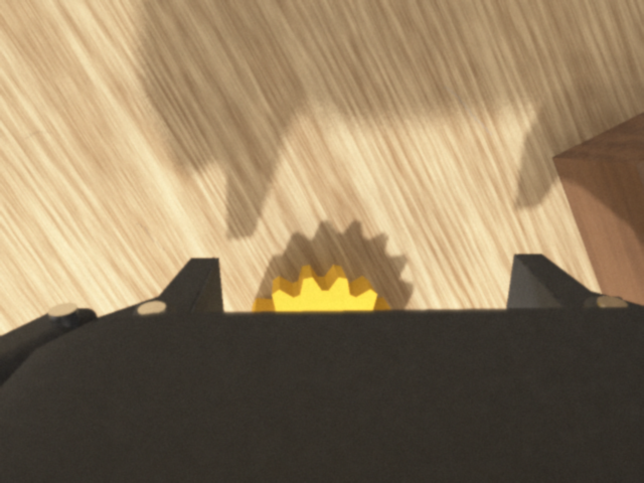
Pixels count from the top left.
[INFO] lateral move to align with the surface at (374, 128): 4 mm right
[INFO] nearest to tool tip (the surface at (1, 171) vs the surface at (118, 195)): The surface at (118, 195)
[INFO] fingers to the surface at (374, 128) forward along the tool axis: 27 mm
